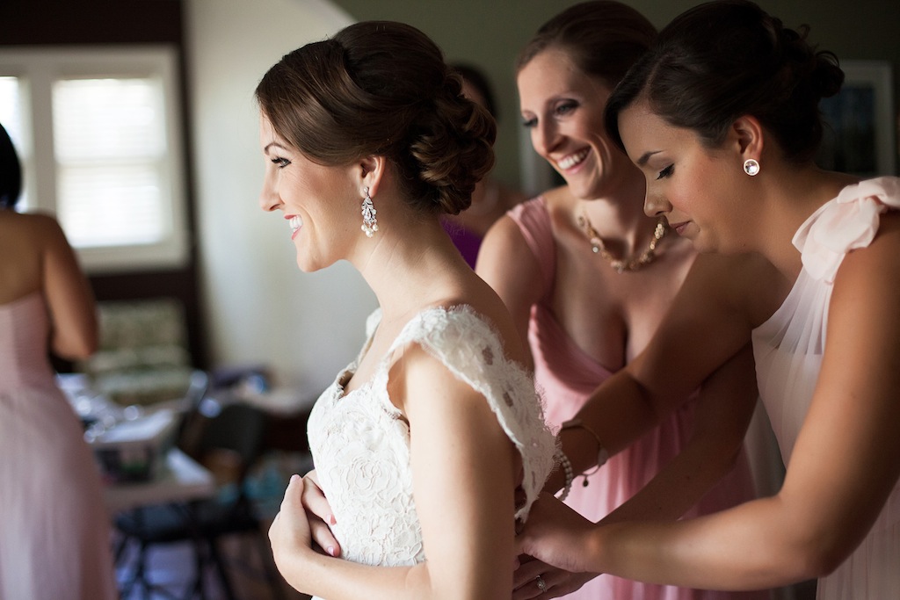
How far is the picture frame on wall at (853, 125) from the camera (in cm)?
221.5
